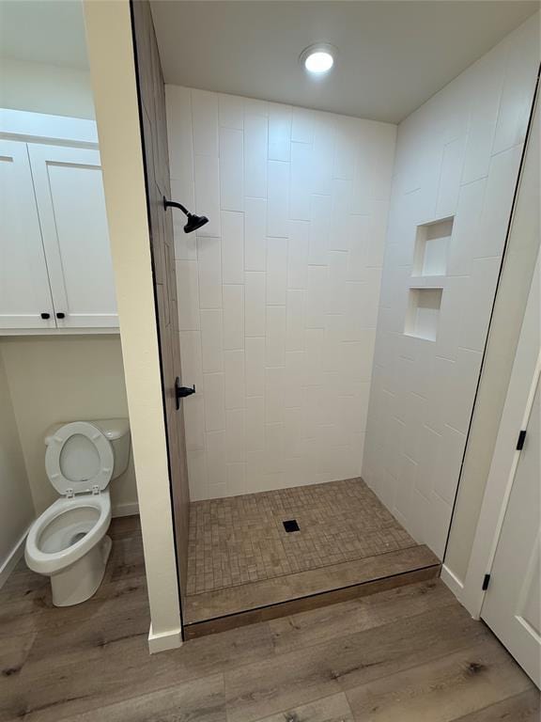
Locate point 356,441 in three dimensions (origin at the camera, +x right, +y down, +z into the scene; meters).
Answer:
(0.65, 0.61, 2.23)

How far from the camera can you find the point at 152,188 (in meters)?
0.94

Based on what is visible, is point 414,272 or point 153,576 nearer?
point 153,576

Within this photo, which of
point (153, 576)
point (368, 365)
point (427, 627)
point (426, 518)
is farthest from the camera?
point (368, 365)

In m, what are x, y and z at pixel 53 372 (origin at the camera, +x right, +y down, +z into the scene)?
(-1.25, 0.07, 1.70)

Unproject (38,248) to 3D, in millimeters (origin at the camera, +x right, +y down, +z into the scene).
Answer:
(-1067, -517, 1362)

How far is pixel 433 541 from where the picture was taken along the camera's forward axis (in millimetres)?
1640

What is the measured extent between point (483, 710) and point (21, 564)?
2280mm

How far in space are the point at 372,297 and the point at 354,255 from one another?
0.30m

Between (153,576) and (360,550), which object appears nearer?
(153,576)

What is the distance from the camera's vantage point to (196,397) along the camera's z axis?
1.85 meters

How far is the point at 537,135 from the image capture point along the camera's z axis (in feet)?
3.53

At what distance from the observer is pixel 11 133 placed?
4.05ft

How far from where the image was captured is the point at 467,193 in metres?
1.34

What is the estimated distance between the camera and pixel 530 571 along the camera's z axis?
1.18 metres

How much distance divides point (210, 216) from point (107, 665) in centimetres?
212

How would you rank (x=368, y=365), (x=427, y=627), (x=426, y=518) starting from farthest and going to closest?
(x=368, y=365) > (x=426, y=518) > (x=427, y=627)

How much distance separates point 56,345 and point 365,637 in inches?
84.6

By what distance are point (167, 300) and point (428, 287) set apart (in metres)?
1.33

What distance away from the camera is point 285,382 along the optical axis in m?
1.98

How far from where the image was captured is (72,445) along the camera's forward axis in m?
1.67

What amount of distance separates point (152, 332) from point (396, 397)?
1.52 meters

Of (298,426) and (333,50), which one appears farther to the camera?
(298,426)
